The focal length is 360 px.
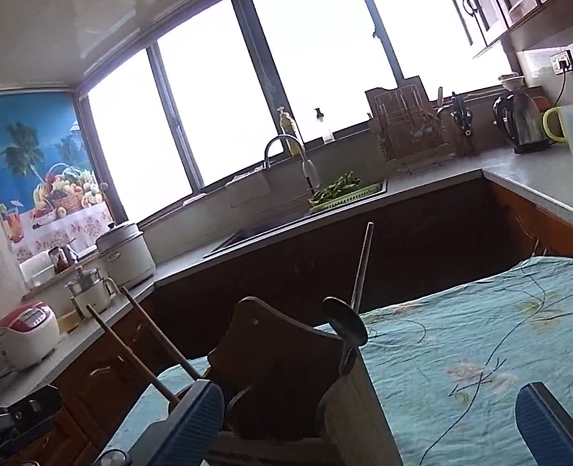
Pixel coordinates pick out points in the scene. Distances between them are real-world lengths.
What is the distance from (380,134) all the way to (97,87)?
1919 millimetres

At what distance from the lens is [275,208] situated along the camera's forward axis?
6.024 ft

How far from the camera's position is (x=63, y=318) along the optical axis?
134.1 centimetres

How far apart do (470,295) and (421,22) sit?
5.423 ft

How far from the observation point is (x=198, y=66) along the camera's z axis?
190.9 centimetres

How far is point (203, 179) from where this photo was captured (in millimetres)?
2077

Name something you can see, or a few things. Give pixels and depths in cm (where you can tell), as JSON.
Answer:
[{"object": "chopsticks", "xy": [131, 355]}, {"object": "spoon", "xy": [351, 326], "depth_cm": 18.5}]

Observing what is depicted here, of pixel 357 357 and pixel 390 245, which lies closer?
pixel 357 357

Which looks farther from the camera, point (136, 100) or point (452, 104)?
point (136, 100)

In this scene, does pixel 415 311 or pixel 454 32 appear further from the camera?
pixel 454 32

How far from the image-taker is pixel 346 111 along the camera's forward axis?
5.719 ft

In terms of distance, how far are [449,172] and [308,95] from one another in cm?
93.0

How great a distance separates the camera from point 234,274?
137.3 cm

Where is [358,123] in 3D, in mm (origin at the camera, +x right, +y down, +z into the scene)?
(332, -545, 1701)

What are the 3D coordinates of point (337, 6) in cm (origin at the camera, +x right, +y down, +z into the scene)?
(19.5, -119.9, 162.2)

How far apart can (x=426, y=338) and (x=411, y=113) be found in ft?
4.072

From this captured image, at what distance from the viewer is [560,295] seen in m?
0.338

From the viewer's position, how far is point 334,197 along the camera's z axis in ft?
4.544
